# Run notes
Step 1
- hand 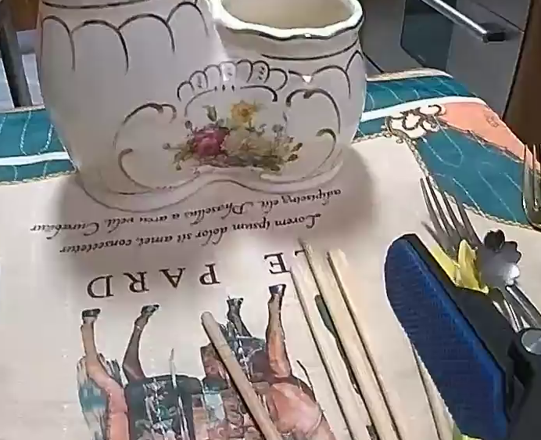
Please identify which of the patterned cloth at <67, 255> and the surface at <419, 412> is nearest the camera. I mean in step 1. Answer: surface at <419, 412>
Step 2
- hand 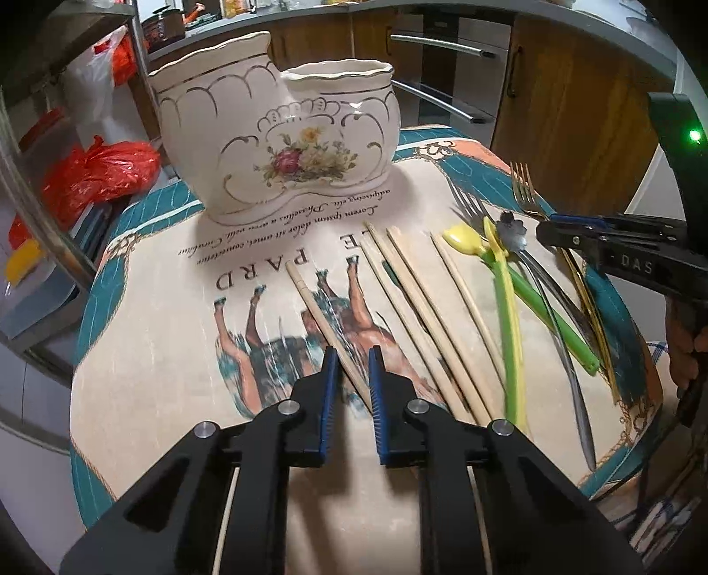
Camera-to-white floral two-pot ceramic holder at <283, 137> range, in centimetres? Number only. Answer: 14.7
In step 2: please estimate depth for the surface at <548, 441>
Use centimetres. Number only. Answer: 9.3
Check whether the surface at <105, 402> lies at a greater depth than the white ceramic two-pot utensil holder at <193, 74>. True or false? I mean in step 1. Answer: false
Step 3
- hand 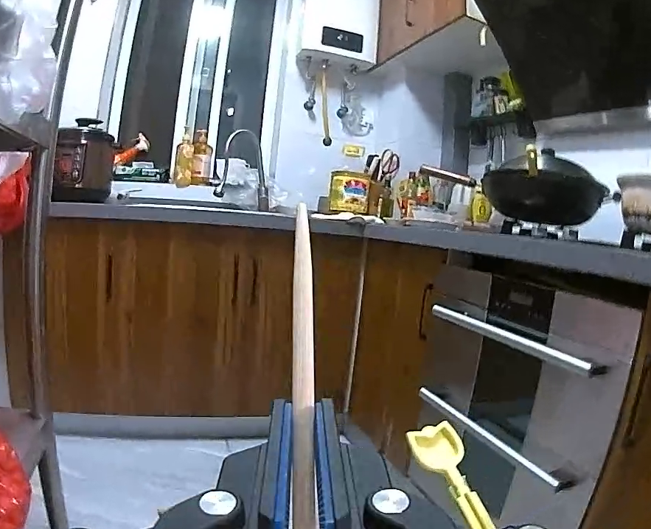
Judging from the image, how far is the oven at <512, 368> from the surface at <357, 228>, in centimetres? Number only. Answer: 78.6
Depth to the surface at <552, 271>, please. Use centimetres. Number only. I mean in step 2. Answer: 15.2
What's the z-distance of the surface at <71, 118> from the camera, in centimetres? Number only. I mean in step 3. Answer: 154.4
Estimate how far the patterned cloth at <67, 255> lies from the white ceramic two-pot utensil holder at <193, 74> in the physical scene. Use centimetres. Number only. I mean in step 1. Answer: 10.9
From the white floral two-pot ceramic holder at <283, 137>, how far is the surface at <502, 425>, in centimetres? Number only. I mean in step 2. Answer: 18.1
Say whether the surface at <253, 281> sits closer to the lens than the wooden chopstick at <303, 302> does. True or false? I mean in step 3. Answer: false
